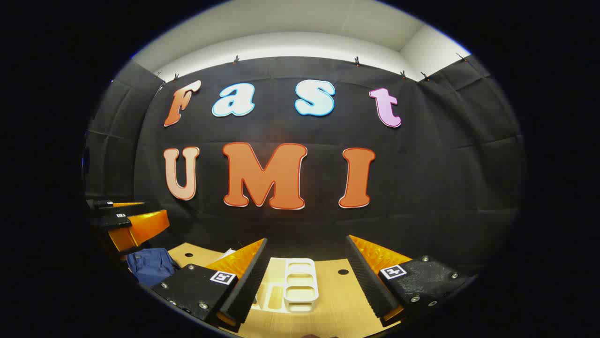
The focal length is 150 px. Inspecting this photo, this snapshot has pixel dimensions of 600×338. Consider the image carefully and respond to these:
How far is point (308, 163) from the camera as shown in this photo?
0.567m

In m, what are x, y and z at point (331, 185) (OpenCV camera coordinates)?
(0.119, 0.057, 0.577)

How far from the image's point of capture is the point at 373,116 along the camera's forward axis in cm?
58.3

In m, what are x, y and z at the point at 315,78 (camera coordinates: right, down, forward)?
(0.071, -0.512, 0.579)

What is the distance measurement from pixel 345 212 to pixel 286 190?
0.268 metres

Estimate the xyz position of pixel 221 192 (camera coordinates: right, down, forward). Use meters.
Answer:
(-0.339, 0.096, 0.573)

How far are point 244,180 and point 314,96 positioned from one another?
1.621 ft

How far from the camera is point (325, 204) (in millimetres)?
582

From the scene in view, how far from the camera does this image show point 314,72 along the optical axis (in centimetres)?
58.0

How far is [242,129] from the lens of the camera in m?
0.561

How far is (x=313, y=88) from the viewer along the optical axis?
22.63 inches

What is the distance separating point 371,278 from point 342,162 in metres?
0.539

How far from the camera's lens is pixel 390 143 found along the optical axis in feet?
1.926

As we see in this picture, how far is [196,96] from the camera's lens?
0.566m

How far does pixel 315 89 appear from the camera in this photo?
57.5cm

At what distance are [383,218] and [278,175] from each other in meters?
0.527

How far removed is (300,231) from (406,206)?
538 millimetres

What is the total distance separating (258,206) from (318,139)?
38.6 centimetres
